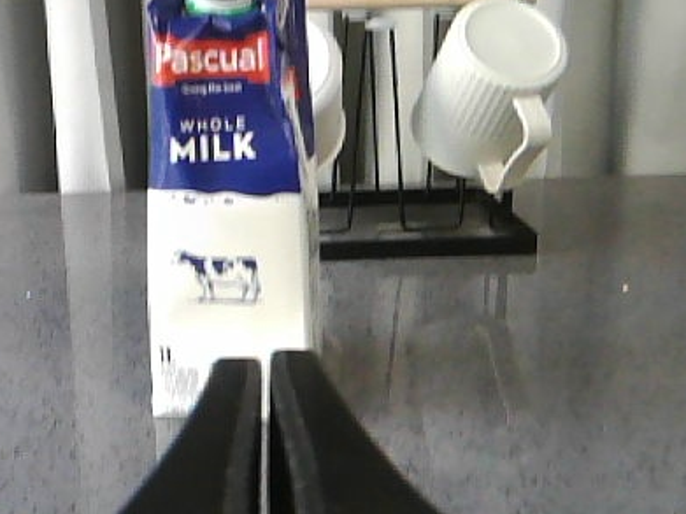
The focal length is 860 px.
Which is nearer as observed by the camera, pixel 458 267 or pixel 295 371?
pixel 295 371

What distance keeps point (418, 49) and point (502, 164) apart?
0.20 m

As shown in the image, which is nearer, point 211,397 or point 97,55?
point 211,397

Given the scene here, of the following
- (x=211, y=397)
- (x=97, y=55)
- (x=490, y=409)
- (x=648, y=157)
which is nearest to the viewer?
(x=211, y=397)

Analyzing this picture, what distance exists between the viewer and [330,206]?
703 millimetres

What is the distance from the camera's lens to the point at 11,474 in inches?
14.43

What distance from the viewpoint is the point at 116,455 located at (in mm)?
382

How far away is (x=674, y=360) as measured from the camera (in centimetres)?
46.9

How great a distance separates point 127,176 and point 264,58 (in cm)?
45.4

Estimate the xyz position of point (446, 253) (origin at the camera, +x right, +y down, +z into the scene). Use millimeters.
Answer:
(72, -3, 613)

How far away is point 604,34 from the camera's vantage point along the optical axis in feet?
2.59

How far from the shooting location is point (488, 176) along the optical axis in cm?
59.5

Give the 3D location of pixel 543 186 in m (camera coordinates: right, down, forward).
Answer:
(0.178, -0.063, 0.781)

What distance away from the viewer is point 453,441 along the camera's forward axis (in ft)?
1.30

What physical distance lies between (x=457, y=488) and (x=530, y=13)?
0.33 m

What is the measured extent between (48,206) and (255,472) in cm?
67.9

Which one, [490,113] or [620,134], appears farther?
[620,134]

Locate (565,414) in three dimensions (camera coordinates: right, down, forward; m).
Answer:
(0.103, 0.073, 0.419)

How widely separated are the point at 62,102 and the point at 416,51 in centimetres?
31.3

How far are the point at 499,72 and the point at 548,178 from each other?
0.955 ft

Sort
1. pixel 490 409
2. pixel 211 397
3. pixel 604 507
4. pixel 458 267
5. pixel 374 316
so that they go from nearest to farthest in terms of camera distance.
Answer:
pixel 211 397 < pixel 604 507 < pixel 490 409 < pixel 374 316 < pixel 458 267

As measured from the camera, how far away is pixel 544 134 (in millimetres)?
536

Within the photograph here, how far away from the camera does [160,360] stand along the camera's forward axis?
393mm
